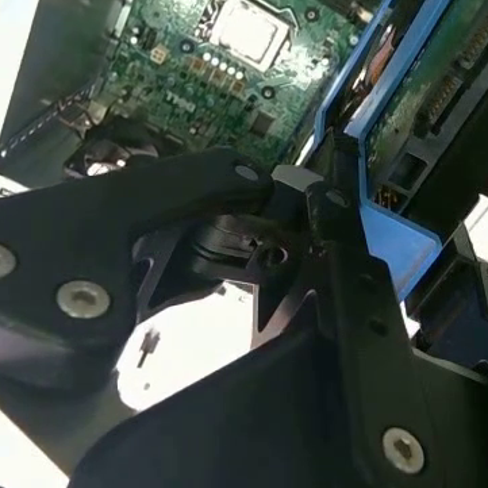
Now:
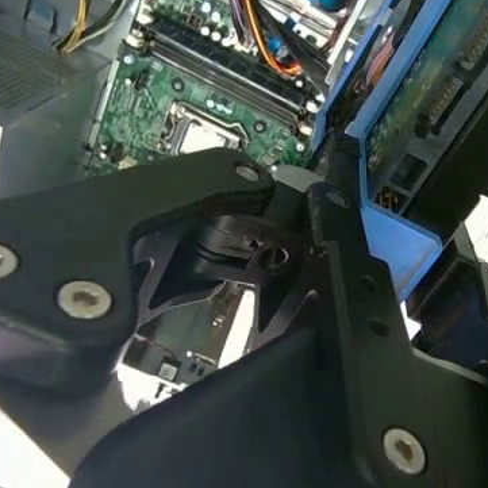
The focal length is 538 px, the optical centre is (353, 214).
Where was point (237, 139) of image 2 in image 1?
[286, 27]
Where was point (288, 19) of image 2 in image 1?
out of view
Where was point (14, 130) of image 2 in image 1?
out of view
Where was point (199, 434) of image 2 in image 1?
on the gripper
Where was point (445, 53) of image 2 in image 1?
moved
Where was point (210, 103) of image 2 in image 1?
out of view
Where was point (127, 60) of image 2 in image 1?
out of view
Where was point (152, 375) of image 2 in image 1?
hidden
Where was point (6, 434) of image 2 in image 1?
on the gripper
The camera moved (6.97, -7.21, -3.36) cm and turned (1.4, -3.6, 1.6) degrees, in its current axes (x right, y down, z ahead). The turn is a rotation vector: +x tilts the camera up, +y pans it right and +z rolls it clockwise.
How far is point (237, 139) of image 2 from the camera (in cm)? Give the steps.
Match in image 1: (286, 27)
Lens distortion: small
Corrected for the turn = (286, 27) rotated by (-1.4, 3.6, -1.6) degrees = (316, 44)
Disparity in y = 44 - 139 = -95 px
Pixels from centre = 44 - 214 = -170 px
Depth = (focal length · move down - pixels from centre · move ahead) / disparity = (538 · (-7.21) - (-170) · (-3.36)) / (-95) = (-3878.98 - 571.2) / (-95) = -4450.18 / (-95) = 46.8 cm
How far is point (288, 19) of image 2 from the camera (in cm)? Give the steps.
Match in image 1: out of view, so can't triangulate
Depth ≈ 37.8 cm
